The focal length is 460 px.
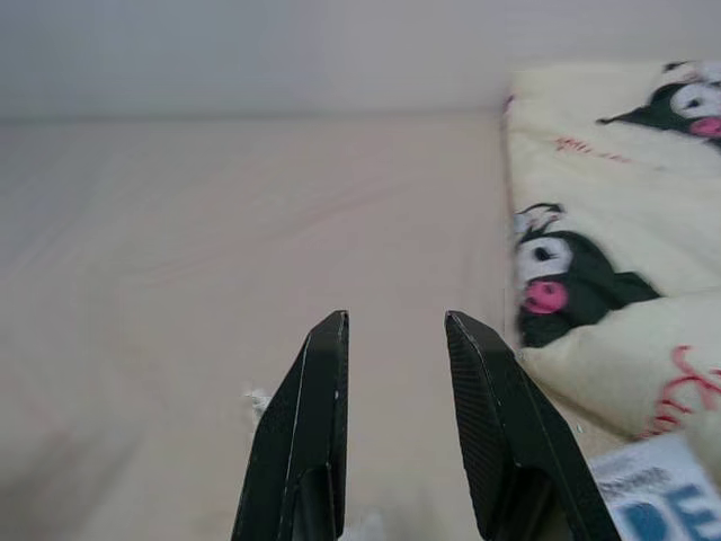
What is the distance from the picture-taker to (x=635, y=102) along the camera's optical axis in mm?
734

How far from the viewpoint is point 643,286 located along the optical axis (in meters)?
0.465

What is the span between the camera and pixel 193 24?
85.6cm

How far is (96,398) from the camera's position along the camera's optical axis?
1.625ft

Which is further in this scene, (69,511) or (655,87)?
(655,87)

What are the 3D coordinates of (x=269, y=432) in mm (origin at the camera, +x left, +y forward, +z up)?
(14, 72, -27)

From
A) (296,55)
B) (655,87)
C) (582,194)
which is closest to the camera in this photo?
(582,194)

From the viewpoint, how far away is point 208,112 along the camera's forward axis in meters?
0.975

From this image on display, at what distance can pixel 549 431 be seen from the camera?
0.072 metres

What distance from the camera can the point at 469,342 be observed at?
9.1cm

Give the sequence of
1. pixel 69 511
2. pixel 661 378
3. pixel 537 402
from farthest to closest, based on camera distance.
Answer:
pixel 69 511
pixel 661 378
pixel 537 402

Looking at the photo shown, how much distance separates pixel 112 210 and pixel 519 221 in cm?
66.2

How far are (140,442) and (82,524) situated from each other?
0.078 metres

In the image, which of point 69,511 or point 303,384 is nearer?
point 303,384

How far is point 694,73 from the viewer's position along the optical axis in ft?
2.384

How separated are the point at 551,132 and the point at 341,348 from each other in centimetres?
73.1

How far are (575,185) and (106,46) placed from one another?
90.7cm

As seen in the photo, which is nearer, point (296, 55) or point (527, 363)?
point (527, 363)

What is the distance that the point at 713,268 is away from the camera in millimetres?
481

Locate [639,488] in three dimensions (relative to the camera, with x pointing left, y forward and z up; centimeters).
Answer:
(-21.2, 34.5, -17.0)

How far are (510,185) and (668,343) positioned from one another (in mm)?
369

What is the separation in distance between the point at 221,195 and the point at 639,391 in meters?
0.657

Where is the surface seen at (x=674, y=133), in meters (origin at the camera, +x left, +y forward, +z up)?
(-0.464, 0.672, 0.192)
